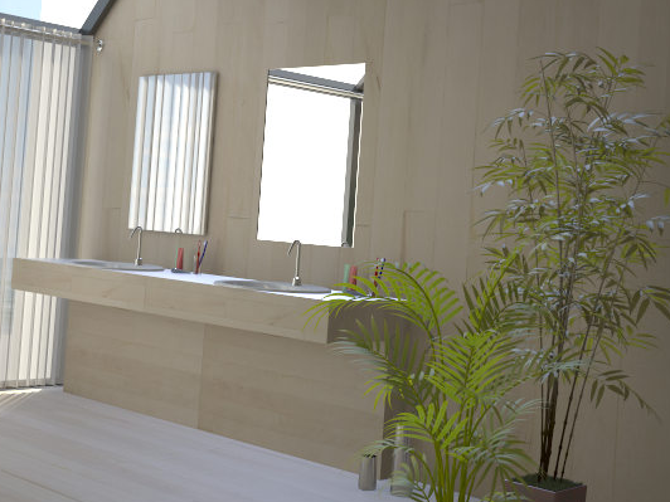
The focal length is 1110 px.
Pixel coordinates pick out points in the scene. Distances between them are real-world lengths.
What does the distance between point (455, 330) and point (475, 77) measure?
1.08m

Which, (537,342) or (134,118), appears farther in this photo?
(134,118)

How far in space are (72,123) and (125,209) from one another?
0.62m

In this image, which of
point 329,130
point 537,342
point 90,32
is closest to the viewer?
point 537,342

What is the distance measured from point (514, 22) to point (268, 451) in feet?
7.46

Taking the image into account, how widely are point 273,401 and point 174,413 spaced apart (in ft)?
2.44

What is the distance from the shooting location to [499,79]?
15.3 ft

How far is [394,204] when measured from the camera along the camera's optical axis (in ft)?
16.5

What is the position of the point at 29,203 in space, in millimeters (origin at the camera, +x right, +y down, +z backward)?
(-1746, -273, -6308)

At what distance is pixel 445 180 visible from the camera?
4846 millimetres

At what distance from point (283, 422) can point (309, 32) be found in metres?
1.88

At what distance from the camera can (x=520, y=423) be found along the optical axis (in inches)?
180

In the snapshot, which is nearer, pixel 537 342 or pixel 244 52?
pixel 537 342

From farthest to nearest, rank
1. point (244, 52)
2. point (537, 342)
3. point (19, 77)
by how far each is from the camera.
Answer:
point (19, 77)
point (244, 52)
point (537, 342)

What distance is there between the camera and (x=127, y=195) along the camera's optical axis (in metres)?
6.36

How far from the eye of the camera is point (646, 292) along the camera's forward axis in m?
3.82

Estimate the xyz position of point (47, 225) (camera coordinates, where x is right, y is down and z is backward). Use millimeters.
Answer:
(-1670, -146, -6413)

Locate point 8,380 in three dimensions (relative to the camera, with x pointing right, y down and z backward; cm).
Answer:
(-187, 74, -636)

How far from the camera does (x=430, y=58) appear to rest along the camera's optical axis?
194 inches

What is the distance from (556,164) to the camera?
12.3 feet

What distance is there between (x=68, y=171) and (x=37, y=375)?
120 cm

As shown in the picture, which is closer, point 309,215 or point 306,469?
point 306,469

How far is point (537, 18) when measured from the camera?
4.55 metres
